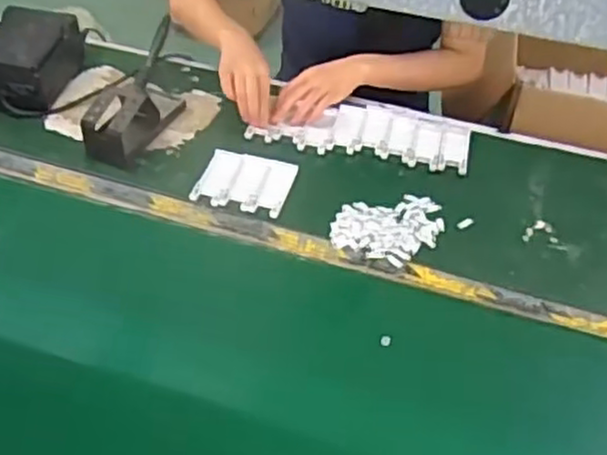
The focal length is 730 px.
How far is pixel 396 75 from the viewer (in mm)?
1102

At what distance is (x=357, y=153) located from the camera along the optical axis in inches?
40.27

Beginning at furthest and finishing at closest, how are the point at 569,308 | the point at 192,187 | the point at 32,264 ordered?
the point at 32,264 > the point at 192,187 > the point at 569,308

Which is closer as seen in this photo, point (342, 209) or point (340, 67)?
point (342, 209)

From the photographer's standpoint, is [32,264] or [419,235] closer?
[419,235]

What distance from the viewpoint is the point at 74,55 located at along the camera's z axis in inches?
42.73

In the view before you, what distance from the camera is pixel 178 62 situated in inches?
45.23

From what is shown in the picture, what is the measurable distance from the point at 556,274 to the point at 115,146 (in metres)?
0.578

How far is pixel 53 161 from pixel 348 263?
449 millimetres

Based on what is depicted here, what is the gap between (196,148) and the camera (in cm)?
100.7

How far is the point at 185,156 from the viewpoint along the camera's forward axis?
99.4cm

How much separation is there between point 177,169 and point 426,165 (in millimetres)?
339

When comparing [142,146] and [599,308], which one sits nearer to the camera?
[599,308]

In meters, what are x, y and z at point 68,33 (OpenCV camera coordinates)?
(-0.353, -0.292, 1.079)

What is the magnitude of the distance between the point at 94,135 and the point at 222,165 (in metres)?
0.176

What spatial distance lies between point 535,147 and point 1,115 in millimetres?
777

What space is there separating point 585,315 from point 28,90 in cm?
78.8

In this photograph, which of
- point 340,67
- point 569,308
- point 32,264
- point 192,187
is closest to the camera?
point 569,308

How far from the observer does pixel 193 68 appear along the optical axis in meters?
1.156

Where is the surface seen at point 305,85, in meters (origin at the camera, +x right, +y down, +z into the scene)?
(0.002, -0.204, 1.060)

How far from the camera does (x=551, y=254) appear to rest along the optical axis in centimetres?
90.9

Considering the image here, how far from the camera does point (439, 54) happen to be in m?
1.115

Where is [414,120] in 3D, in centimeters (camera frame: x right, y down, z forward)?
(16.2, -15.7, 108.6)
